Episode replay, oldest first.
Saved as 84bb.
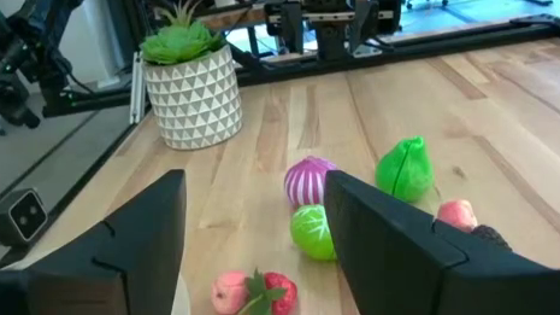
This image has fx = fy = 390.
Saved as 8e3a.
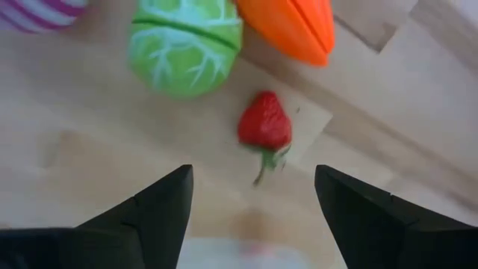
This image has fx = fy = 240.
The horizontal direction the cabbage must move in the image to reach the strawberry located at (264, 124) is right.
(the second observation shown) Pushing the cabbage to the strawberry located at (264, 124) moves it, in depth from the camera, farther
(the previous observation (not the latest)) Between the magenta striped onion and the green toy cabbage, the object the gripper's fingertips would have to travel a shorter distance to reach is the green toy cabbage.
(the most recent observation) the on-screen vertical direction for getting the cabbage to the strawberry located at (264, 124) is down
